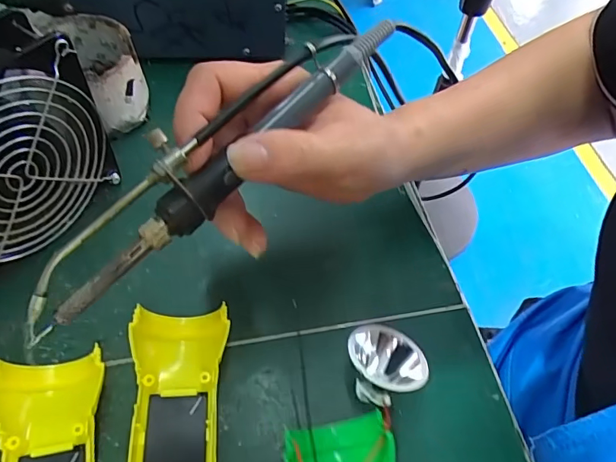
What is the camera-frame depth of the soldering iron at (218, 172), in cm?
20.2
